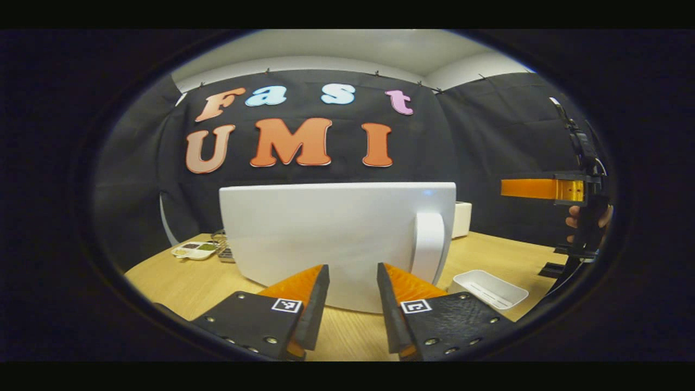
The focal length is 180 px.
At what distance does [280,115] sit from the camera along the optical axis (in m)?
0.728

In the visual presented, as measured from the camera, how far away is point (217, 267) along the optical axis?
33.9cm

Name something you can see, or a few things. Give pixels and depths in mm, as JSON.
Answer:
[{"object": "white rigid microwave door", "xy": [336, 239], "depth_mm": 190}]

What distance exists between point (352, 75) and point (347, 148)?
2.011 ft

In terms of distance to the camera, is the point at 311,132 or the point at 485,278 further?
the point at 311,132

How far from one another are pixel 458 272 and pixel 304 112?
3.137 ft

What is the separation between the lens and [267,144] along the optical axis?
28.24 inches

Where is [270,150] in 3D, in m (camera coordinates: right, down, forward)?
(-0.371, -0.264, 0.725)

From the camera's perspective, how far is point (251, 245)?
243mm

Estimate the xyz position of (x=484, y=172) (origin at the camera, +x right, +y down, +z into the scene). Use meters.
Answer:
(0.681, -0.155, 0.669)

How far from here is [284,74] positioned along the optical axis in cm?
74.2

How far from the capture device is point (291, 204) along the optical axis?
19.8cm

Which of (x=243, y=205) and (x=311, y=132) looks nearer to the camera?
(x=243, y=205)

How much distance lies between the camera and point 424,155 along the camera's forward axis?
0.869 m

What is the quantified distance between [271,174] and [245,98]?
0.560m

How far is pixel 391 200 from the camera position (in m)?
0.166

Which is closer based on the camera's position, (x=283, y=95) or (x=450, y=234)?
(x=450, y=234)

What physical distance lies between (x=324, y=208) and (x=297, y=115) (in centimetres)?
78.5
